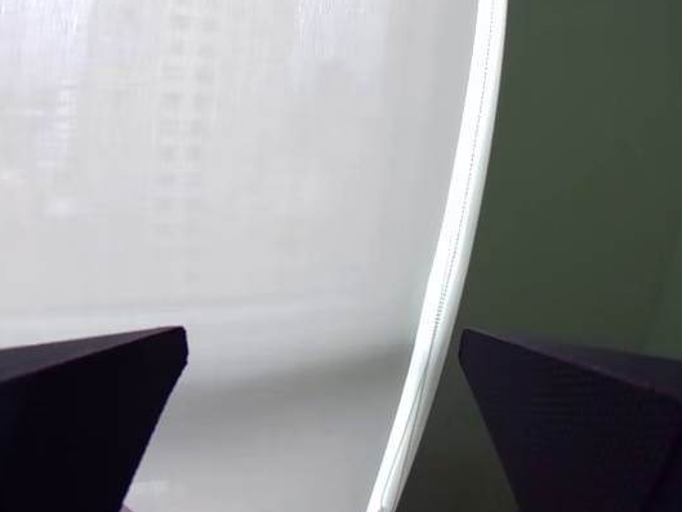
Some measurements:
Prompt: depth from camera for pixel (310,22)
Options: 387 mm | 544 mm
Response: 387 mm

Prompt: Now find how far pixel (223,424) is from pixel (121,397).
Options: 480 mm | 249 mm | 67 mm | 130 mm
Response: 480 mm

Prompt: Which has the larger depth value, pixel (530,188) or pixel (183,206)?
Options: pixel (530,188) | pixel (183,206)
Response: pixel (530,188)

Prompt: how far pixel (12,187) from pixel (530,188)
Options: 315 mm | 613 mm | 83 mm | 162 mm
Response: 613 mm

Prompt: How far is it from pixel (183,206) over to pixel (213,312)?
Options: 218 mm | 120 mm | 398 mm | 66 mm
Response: 120 mm

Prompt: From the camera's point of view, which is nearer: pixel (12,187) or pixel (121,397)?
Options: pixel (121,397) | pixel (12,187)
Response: pixel (121,397)

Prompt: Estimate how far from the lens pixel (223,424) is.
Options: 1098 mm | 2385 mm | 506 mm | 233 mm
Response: 506 mm

